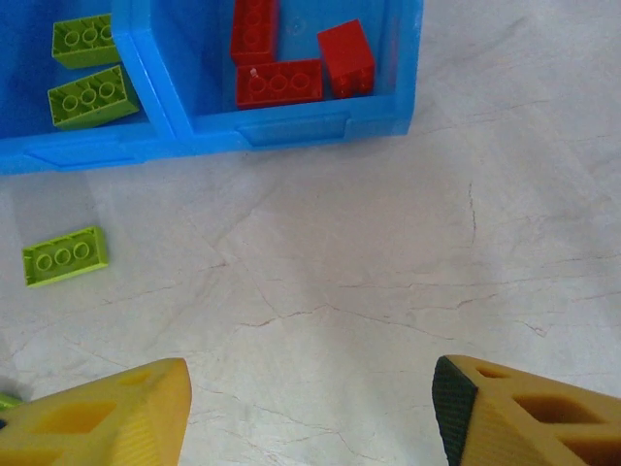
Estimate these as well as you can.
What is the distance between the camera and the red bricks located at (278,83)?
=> Approximately 28.5 centimeters.
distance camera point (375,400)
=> Approximately 26.0 centimeters.
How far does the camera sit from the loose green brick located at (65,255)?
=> Approximately 29.8 centimeters.
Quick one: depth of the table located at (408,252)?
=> Approximately 27.3 centimeters.
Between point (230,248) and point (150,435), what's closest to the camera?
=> Point (150,435).
